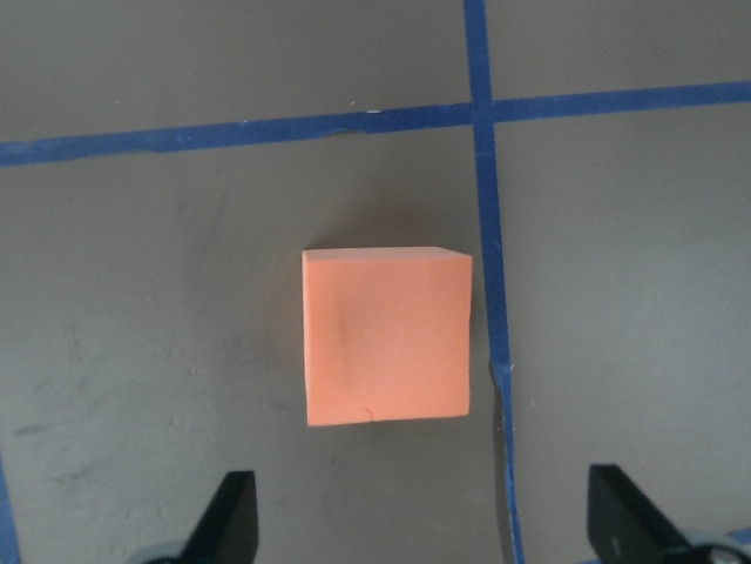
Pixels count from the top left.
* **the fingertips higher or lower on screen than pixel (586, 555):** higher
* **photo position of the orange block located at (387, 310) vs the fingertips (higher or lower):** higher
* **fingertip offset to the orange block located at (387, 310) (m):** left: 0.01 / up: 0.04 / forward: 0.04
